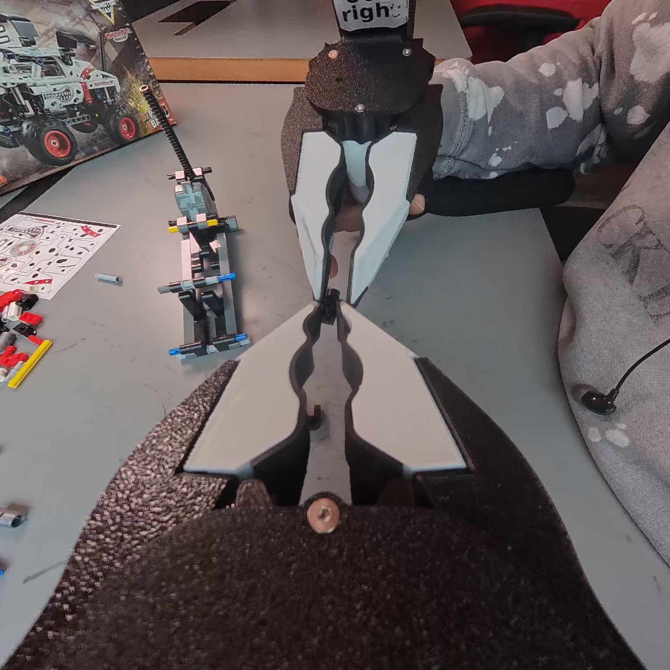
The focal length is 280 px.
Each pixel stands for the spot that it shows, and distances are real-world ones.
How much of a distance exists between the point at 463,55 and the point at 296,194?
551mm

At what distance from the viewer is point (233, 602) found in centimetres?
4.2

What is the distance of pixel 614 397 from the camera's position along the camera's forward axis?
15.7cm

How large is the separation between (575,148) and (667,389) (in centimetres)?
26.6

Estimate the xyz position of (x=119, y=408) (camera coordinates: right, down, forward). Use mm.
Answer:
(-150, 51, 196)

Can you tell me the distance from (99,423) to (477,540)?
0.764 feet

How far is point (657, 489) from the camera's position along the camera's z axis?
0.14 meters

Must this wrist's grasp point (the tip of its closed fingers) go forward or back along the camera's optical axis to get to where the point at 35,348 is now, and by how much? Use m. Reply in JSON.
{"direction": "forward", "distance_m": 0.071}

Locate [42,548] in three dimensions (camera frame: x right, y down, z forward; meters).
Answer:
(-0.159, 0.117, 0.153)

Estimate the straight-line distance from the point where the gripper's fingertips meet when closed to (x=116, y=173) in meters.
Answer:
0.41

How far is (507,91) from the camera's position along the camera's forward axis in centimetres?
25.7

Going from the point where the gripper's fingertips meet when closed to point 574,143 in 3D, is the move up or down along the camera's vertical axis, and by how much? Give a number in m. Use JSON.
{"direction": "up", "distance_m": 0.177}

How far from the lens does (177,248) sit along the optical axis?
0.935 ft

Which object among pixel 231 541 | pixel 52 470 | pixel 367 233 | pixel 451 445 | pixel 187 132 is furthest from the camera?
pixel 187 132

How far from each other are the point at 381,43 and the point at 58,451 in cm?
32.2

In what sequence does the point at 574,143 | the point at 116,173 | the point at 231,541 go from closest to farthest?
1. the point at 231,541
2. the point at 574,143
3. the point at 116,173

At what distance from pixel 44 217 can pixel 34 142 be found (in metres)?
0.11

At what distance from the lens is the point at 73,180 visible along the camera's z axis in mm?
361

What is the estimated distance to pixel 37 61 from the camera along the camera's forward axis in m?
0.31

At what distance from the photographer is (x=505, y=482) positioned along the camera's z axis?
0.06 metres

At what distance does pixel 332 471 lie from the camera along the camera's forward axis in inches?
6.71

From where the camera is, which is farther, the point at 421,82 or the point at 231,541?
the point at 421,82

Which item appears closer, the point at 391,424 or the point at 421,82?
the point at 391,424

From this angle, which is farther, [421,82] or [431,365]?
[421,82]

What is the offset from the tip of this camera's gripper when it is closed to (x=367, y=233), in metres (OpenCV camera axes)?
(0.018, -0.041, 0.000)

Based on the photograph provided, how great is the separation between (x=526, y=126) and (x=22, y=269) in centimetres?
50.7

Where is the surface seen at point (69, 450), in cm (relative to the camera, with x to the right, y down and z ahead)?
(-17.1, 7.4, 18.1)
